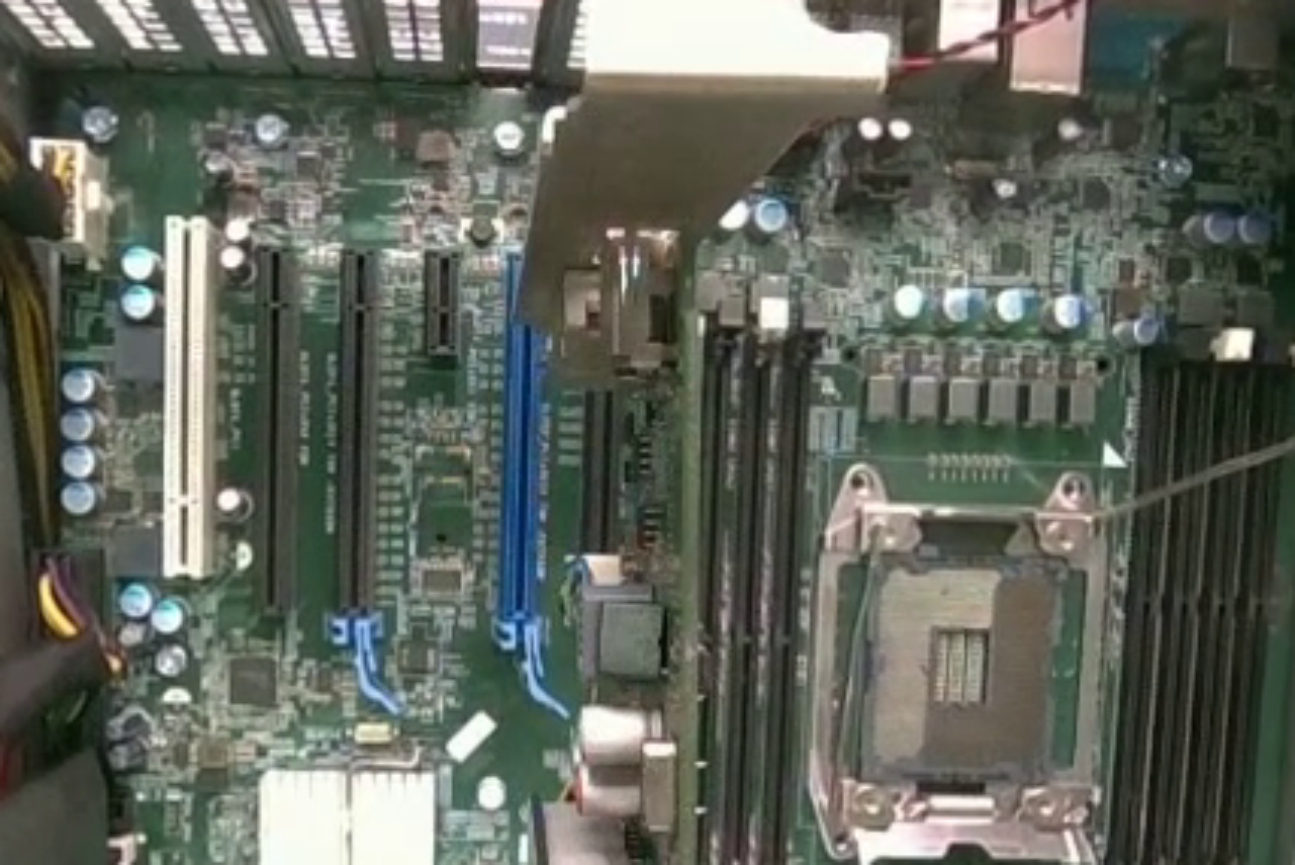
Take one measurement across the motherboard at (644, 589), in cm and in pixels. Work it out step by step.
Actual span ≈ 30.5 cm
Edges: (109, 594), (1288, 583)
Span in the image = √((1288 − 109)² + (594 − 583)²) = 1179 px
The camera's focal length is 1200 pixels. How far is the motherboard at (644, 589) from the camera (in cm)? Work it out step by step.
Distance from the camera = focal length × actual span / span in the image = 1200 × 30.5 / 1179 = 31.0 cm
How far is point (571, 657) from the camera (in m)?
0.304
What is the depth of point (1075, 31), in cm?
27.0
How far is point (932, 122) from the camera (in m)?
0.297
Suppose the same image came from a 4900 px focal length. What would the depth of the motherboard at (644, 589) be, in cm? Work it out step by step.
Distance from the camera = focal length × actual span / span in the image = 4900 × 30.5 / 1179 = 126.8 cm
